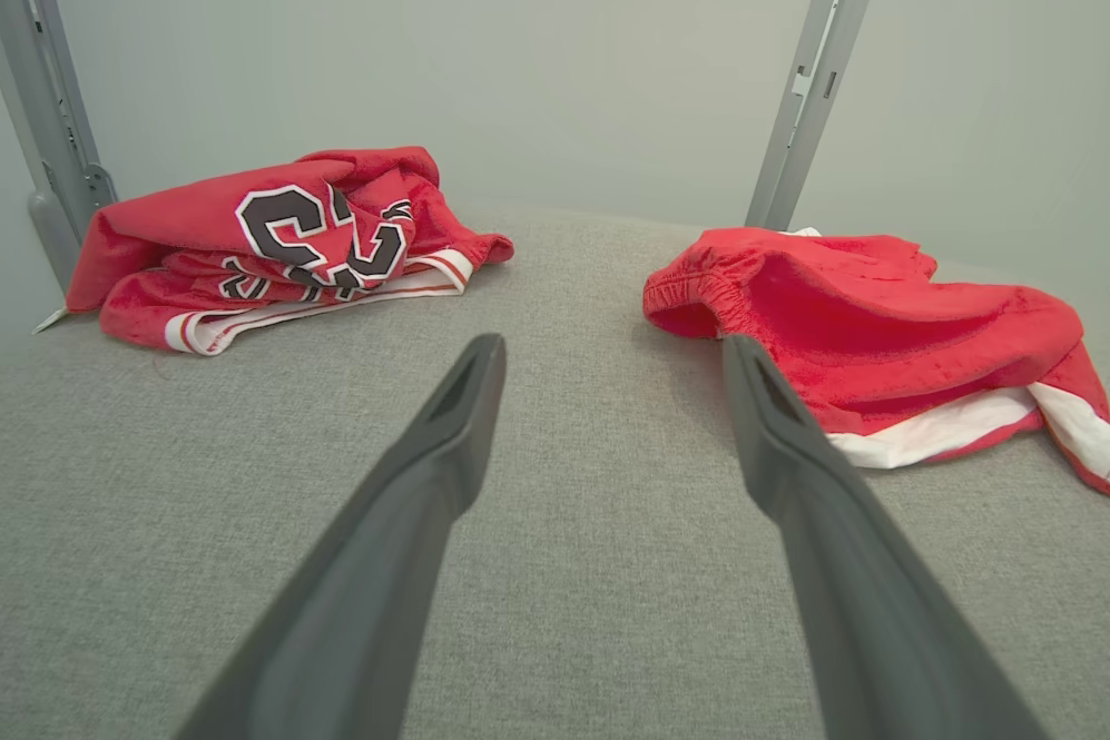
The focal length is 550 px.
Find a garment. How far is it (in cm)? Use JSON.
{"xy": [243, 252], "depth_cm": 27.7}
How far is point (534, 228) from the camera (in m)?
0.466
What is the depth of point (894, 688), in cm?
5.1
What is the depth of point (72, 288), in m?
0.292
